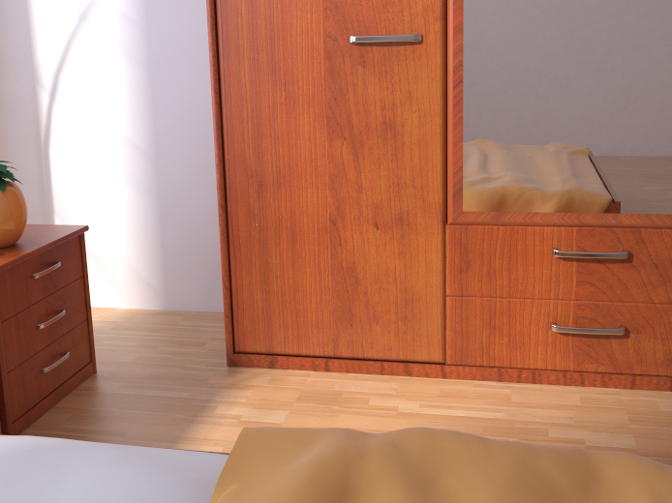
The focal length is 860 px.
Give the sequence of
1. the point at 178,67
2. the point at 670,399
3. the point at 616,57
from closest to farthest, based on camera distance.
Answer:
the point at 616,57 < the point at 670,399 < the point at 178,67

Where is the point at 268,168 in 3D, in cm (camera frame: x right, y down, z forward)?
(-18, -22, 229)

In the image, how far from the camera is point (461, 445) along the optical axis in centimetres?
124

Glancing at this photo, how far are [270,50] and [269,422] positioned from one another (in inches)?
37.1

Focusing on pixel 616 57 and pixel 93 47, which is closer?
pixel 616 57

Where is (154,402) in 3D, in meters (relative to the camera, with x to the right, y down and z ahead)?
(-0.47, 0.39, 2.23)

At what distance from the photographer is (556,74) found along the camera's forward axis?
6.82 feet

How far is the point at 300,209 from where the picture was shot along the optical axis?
90.6 inches

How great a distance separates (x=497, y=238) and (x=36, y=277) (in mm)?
1161

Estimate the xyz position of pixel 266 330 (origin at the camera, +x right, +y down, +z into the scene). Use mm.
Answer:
(-194, 220, 2410)

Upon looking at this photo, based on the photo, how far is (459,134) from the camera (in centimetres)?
216

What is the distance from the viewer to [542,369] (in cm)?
228

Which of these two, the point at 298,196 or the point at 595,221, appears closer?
the point at 595,221

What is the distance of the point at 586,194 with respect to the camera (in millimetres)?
2134

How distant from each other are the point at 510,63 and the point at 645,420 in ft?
3.00

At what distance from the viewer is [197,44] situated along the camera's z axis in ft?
8.91

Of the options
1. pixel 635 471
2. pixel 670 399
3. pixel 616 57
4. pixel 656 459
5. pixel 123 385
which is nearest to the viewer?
pixel 635 471

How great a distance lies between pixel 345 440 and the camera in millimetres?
1251

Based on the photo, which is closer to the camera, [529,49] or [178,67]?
[529,49]

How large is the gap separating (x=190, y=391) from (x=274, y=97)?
81 cm

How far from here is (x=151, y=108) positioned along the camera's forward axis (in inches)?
110

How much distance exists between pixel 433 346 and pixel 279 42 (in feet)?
2.96

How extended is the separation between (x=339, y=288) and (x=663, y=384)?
2.84ft
